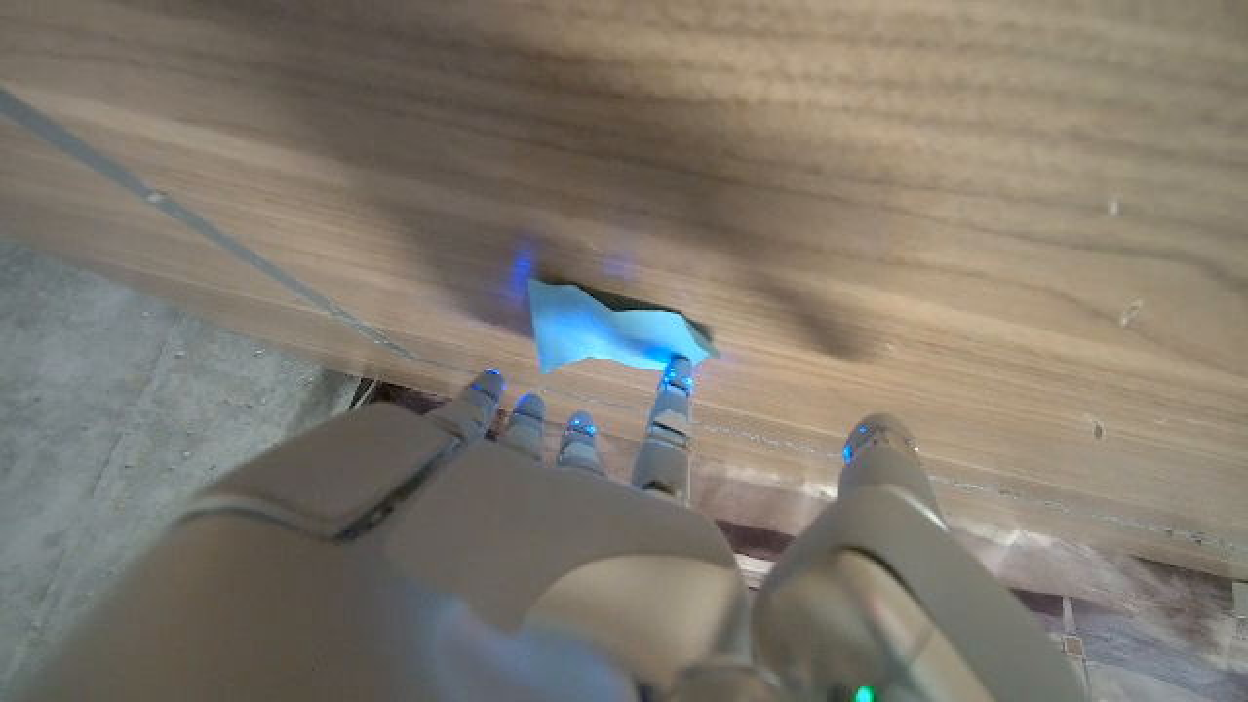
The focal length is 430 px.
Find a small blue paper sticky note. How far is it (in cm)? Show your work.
Position in the image: (582, 330)
Opposite edges: (532, 326), (686, 321)
Size in the image = √((686 - 532)² + (326 - 321)²) = 154 px
Real size ≈ 6.0 cm
Distance = focal length · real size / size in the image = 430 · 6.0 / 154 = 16.8 cm
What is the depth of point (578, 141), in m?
0.087
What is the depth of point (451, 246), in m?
0.145
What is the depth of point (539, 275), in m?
0.151
